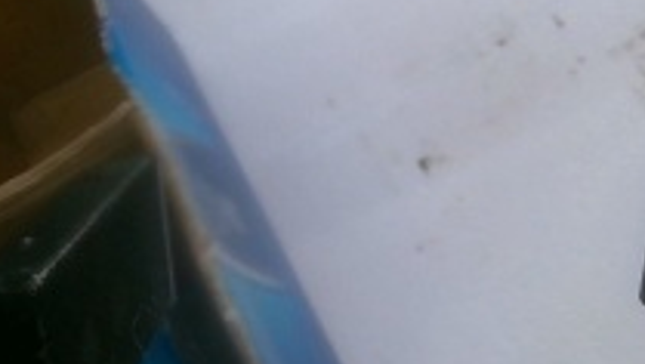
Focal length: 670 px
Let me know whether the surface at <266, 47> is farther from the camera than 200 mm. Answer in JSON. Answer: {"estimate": true}
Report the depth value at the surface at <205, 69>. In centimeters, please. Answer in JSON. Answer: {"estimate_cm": 35.2}
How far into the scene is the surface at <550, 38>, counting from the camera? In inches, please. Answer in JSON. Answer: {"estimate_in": 13.4}
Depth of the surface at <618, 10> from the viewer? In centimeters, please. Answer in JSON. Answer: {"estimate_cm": 34.0}
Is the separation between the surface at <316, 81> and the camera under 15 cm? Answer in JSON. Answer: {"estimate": false}
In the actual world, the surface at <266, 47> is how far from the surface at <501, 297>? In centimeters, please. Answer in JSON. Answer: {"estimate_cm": 17.5}
